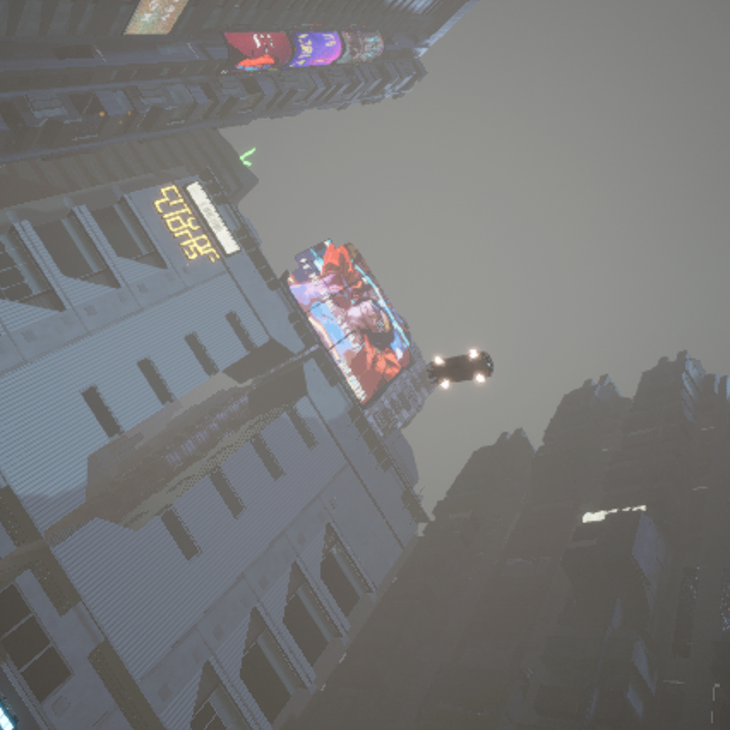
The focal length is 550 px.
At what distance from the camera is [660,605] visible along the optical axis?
5023 centimetres

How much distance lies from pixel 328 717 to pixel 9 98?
63227 millimetres

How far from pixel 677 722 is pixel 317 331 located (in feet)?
152

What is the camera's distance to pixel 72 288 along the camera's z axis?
4656 cm

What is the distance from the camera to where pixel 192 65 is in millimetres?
56706

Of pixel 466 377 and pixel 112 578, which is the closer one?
pixel 466 377

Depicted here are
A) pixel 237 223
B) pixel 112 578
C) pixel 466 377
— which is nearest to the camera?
pixel 466 377

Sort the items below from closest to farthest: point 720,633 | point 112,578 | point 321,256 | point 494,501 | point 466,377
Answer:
point 466,377 < point 112,578 < point 720,633 < point 321,256 < point 494,501

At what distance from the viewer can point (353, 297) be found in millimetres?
73997

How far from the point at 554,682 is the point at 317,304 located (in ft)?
145

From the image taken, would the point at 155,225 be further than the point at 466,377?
Yes

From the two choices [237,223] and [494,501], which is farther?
[494,501]

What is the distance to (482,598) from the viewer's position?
63.2 meters

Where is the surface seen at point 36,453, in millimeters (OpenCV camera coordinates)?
(-25844, 6914, 40624)

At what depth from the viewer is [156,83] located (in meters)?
54.1

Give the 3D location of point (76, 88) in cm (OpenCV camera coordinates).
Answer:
(-2728, -2617, 4719)

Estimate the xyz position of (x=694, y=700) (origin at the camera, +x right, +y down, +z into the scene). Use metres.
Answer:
(22.36, 22.97, 42.82)

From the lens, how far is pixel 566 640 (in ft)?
157

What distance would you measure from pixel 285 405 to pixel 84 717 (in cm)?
3463

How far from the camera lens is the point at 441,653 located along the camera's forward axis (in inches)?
2352

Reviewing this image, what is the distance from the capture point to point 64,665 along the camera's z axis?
126 ft

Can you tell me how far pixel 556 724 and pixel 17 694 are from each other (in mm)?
37517

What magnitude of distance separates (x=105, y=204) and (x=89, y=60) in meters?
14.2
